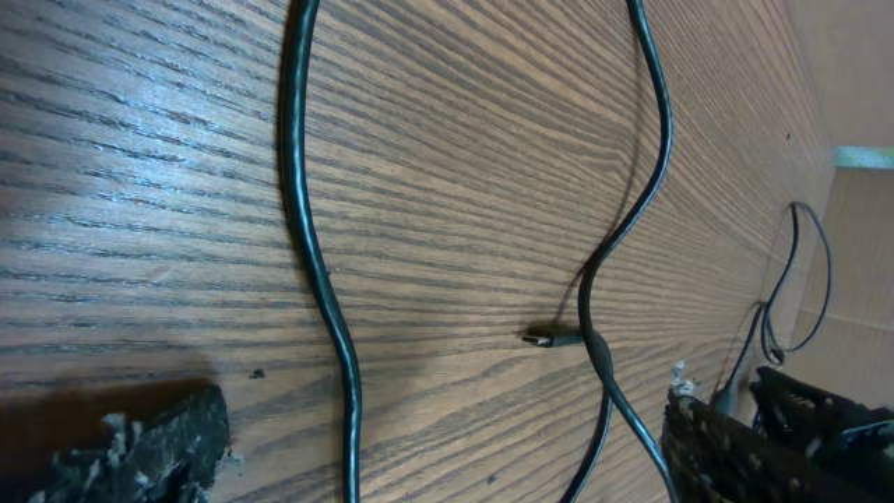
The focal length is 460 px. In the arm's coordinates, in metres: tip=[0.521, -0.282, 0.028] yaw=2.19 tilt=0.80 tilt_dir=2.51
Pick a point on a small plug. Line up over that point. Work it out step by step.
Small plug: at (549, 337)
Where the gripper would land: (360, 362)
Error right in the picture: about 0.085 m
Error up in the picture: about -0.018 m (as if seen from straight overhead; perspective puts the point's pixel above the landing spot)
Picture right, in the arm's axes = (cos(yaw), sin(yaw)) = (cos(2.19), sin(2.19)) = (-0.580, 0.814)
Picture up, in the arm's axes = (-sin(yaw), cos(yaw)) = (-0.814, -0.580)
Move = error right * picture right + error up * picture up = 0.085 * (-0.580, 0.814) + (-0.018) * (-0.814, -0.580) = (-0.035, 0.080) m
Goal = tip + move = (0.521, -0.282) + (-0.035, 0.080) = (0.486, -0.202) m
Distance to move = sqrt((-0.035)^2 + 0.080^2) = 0.087 m
Lined up to begin with (within 0.02 m)? 0.087 >= 0.02, so no
